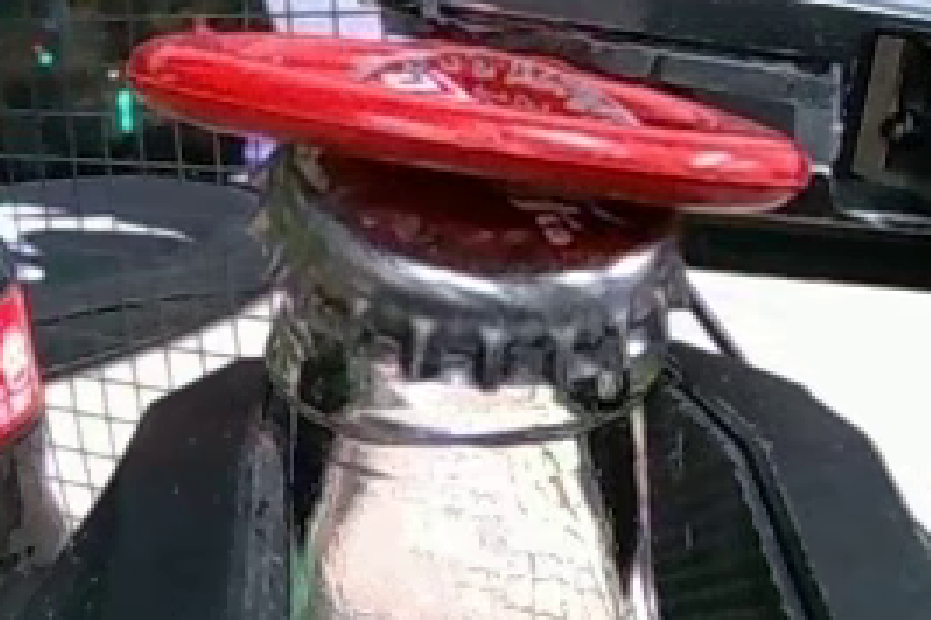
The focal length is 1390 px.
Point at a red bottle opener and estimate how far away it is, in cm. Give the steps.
Position in the image: (404, 113)
Opposite edges: (136, 53), (808, 170)
Span in the image = √((808 − 136)² + (170 − 53)²) = 682 px
Actual span ≈ 4.4 cm
Depth = focal length × actual span / span in the image = 1390 × 4.4 / 682 = 9.0 cm
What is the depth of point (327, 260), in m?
0.090
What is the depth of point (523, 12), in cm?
12.2
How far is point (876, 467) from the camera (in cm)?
8.4
